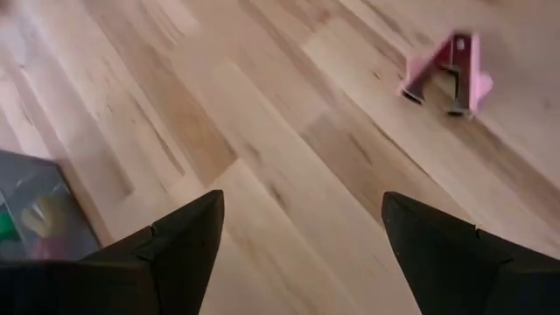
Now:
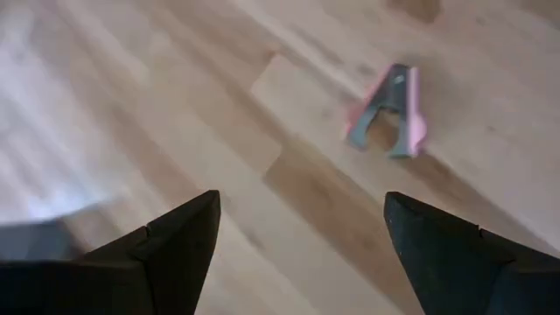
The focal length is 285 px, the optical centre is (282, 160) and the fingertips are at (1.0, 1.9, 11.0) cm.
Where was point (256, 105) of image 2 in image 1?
[305, 61]
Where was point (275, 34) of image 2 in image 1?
out of view
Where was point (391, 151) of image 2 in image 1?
[448, 108]
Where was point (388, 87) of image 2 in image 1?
[449, 50]
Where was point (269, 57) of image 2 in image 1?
[326, 17]
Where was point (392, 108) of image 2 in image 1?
[451, 71]
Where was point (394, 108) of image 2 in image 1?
[453, 70]
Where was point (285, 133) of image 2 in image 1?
[331, 89]
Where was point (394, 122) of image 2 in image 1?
[452, 83]
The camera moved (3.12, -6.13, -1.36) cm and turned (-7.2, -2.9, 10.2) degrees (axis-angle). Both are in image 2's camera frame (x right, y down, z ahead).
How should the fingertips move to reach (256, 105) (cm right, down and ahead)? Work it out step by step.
In image 1: (305, 61)
Lens distortion: small
With the camera's turn undone = (305, 61) rotated by (7.2, 2.9, -10.2) degrees = (299, 14)
Shift in y = 14 - 105 = -91 px
Pixels from centre = 14 - 160 = -146 px
Depth = (focal length * move down - pixels from centre * move ahead) / shift = (285 * (-6.13) - (-146) * (-1.36)) / (-91) = (-1747.05 - 198.56) / (-91) = -1945.61 / (-91) = 21.4 cm
Right of the camera = (x - centre x) * depth / focal length = (256 - 282) * 21.4 / 285 = -2.0 cm
Down from the camera = (y - centre y) * depth / focal length = (105 - 160) * 21.4 / 285 = -4.1 cm
Offset = (right, down, depth) - fingertips = (-2.0, -4.1, 21.4) - (1.0, 1.9, 11.0) = (-3.0, -6.0, 10.4) cm
Would the fingertips close on that exact spot? no
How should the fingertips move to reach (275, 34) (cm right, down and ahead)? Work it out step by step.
In image 1: out of view, so can't triangulate
Depth ≈ 20.4 cm
Right of the camera = (x - centre x) * depth / focal length = (275 - 282) * 20.4 / 285 = -0.5 cm
Down from the camera = (y - centre y) * depth / focal length = (34 - 160) * 20.4 / 285 = -9.0 cm
Offset = (right, down, depth) - fingertips = (-0.5, -9.0, 20.4) - (1.0, 1.9, 11.0) = (-1.5, -10.9, 9.4) cm
Would the fingertips close on that exact spot? no
